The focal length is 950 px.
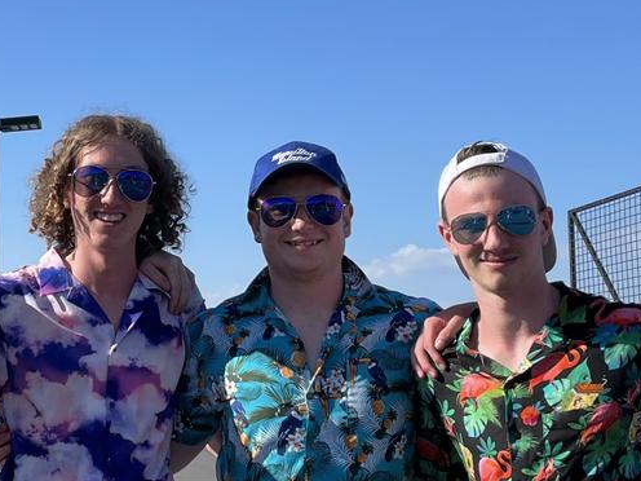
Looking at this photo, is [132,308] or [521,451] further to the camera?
[132,308]

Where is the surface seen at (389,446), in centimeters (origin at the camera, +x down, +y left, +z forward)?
(61, -20, 283)

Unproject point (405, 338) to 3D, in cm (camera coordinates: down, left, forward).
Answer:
(31, -26, 297)

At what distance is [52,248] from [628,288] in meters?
4.02

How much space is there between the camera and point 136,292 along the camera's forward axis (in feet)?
10.4

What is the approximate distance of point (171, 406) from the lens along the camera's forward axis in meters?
3.12

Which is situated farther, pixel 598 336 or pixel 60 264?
pixel 60 264

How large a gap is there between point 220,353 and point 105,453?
18.8 inches

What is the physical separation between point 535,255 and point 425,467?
2.40ft

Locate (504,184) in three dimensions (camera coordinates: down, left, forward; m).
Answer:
(-0.16, -0.52, 2.80)

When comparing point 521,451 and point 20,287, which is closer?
point 521,451

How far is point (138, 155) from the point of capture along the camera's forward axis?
10.5 ft

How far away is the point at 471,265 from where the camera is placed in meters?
2.83

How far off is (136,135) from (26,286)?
648 mm

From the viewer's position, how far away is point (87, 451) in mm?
2911

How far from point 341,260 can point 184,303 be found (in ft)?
1.85

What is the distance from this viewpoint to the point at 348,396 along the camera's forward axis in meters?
2.83

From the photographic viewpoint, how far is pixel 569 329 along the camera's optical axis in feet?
8.93

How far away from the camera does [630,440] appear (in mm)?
2624

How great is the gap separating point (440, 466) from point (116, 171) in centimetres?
139

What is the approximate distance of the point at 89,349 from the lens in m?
3.00
